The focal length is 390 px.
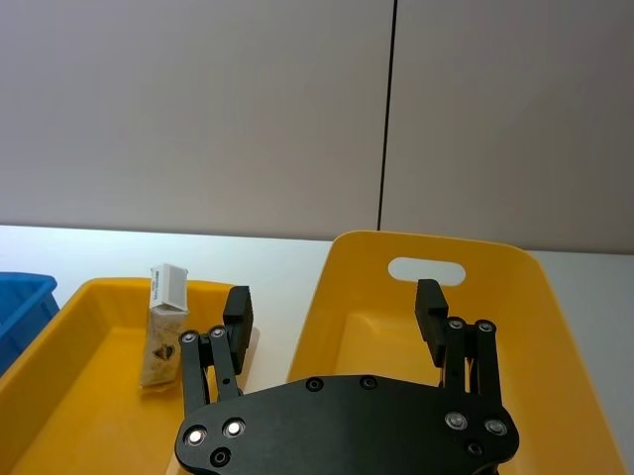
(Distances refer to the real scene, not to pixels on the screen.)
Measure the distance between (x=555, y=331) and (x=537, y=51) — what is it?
0.304 metres

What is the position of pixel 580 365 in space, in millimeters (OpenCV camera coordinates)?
(191, 94, 281)

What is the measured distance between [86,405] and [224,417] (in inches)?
13.59

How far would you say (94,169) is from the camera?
0.571 meters

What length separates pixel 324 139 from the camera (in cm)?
52.1

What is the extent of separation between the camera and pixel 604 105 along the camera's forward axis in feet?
1.464

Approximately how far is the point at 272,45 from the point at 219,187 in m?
0.216

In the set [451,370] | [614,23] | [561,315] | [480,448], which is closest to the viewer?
[480,448]

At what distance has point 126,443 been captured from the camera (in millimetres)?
346

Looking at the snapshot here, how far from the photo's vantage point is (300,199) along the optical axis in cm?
57.9

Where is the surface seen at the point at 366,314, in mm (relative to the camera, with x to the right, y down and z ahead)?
(57, 93, 469)

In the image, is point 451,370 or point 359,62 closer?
point 451,370

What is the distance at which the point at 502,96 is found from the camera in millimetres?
462

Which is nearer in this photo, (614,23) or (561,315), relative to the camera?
(561,315)

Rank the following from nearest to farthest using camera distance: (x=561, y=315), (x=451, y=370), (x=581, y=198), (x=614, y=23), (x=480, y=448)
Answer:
(x=480, y=448)
(x=451, y=370)
(x=561, y=315)
(x=614, y=23)
(x=581, y=198)

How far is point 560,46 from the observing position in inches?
16.35

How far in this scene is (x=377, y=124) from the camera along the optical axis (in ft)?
1.651

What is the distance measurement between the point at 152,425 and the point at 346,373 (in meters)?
0.194

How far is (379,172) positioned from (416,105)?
103 mm

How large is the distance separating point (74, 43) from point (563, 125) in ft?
1.978

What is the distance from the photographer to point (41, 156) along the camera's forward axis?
0.565m

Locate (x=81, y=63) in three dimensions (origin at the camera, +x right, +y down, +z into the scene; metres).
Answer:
(-0.298, -0.218, 0.485)

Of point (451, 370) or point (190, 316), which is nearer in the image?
point (451, 370)
